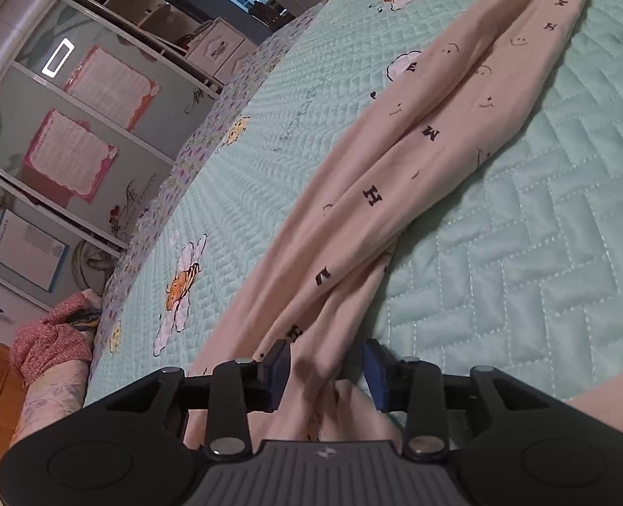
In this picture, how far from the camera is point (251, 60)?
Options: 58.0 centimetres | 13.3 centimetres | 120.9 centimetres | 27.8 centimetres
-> 120.9 centimetres
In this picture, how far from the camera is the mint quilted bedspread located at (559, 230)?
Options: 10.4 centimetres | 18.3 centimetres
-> 10.4 centimetres
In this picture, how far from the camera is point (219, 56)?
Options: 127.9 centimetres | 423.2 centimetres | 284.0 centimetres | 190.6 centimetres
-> 190.6 centimetres
